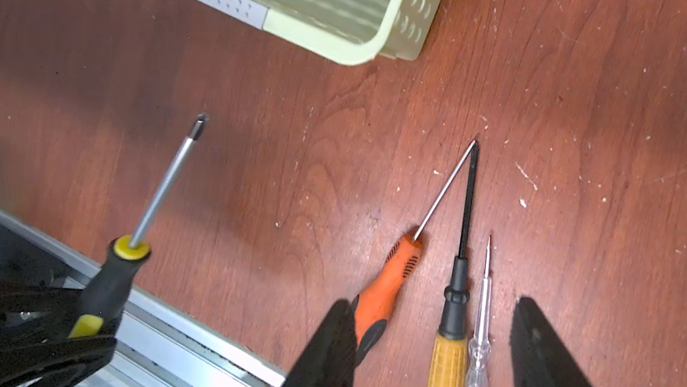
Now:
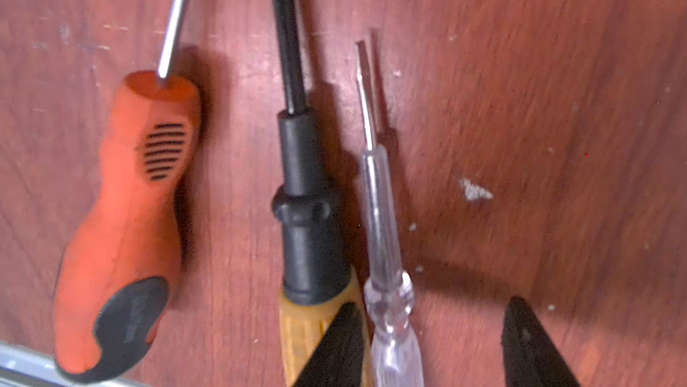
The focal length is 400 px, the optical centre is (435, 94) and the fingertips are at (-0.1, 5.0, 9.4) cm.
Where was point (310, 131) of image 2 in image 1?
[464, 265]
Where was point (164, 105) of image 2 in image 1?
[415, 247]
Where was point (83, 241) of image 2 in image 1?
[368, 296]
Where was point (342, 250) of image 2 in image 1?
[465, 320]
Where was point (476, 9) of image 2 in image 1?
[526, 228]
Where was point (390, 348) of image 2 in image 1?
[476, 375]
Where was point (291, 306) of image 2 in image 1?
[442, 338]
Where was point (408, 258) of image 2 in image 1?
[490, 331]
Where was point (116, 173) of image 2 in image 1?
[392, 270]
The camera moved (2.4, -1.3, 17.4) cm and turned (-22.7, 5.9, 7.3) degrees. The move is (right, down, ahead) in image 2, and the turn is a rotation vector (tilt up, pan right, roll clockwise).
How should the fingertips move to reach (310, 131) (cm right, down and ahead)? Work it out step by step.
Match in image 1: (464, 265)
Lens distortion: small
Without the rotation = (464, 265) rotated by (22.7, -5.9, -7.3) degrees = (432, 95)
Disparity in x = 432 − 310 = 122 px
Pixels from centre = 432 − 435 = -3 px
Depth = (focal length × move right − pixels from centre × move ahead) / disparity = (400 × 2.4 − (-3) × 17.4) / 122 = (960 − (-52.2)) / 122 = 1012.2 / 122 = 8.3 cm
Right of the camera = (x − centre x) × depth / focal length = (310 − 435) × 8.3 / 400 = -2.6 cm
Down from the camera = (y − centre y) × depth / focal length = (131 − 94) × 8.3 / 400 = 0.8 cm
Offset = (right, down, depth) − fingertips = (-2.6, 0.8, 8.3) − (-0.1, 5.0, 9.4) = (-2.5, -4.2, -1.1) cm
Would the fingertips close on that exact spot? no
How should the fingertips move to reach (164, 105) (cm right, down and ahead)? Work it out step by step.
Match in image 1: (415, 247)
Lens distortion: small
Without the rotation = (415, 247) rotated by (22.7, -5.9, -7.3) degrees = (384, 86)
Disparity in x = 384 − 164 = 220 px
Pixels from centre = 384 − 435 = -51 px
Depth = (focal length × move right − pixels from centre × move ahead) / disparity = (400 × 2.4 − (-51) × 17.4) / 220 = (960 − (-887.4)) / 220 = 1847.4 / 220 = 8.4 cm
Right of the camera = (x − centre x) × depth / focal length = (164 − 435) × 8.4 / 400 = -5.7 cm
Down from the camera = (y − centre y) × depth / focal length = (105 − 94) × 8.4 / 400 = 0.2 cm
Offset = (right, down, depth) − fingertips = (-5.7, 0.2, 8.4) − (-0.1, 5.0, 9.4) = (-5.6, -4.8, -1.0) cm
Would the fingertips close on that exact spot? no
